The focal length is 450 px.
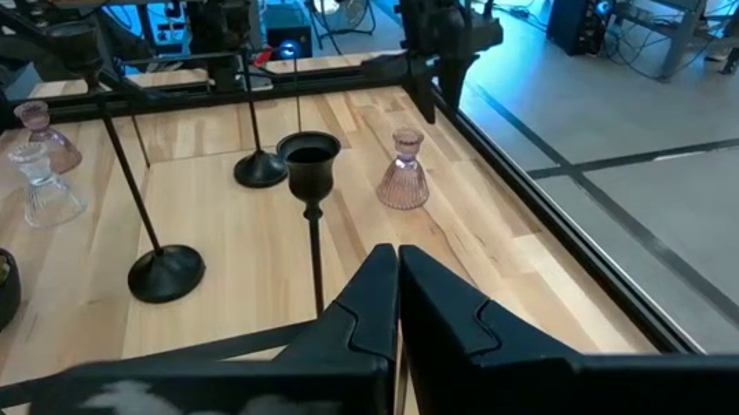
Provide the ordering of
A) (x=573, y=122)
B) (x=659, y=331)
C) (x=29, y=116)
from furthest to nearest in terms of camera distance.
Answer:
(x=573, y=122), (x=29, y=116), (x=659, y=331)

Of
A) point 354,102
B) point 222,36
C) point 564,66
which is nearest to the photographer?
point 222,36

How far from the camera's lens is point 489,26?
505 millimetres

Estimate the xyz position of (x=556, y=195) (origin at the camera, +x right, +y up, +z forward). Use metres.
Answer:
(0.909, 0.058, 2.216)

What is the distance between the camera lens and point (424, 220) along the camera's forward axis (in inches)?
22.35

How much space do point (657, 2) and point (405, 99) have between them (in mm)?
3371

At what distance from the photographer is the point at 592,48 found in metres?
3.631

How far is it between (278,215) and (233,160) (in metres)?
0.133

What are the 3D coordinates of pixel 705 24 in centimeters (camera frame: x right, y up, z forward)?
(254.1, 139.1, 341.7)

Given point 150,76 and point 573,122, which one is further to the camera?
point 573,122

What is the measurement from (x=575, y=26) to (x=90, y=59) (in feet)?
13.006

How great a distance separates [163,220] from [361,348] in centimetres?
48.7

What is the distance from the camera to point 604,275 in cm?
48.6

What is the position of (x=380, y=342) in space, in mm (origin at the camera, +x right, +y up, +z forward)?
(1, -19, 63)

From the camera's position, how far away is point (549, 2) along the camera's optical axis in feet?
14.876

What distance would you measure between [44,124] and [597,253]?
2.411 ft

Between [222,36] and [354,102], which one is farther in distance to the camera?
[354,102]

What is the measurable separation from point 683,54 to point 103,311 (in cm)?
396.5

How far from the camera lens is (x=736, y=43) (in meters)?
3.340

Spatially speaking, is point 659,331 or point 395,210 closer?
point 659,331

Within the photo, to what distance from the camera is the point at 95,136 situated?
70.6 cm

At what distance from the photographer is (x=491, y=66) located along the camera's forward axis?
136.57 inches

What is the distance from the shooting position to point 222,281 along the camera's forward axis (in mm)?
429
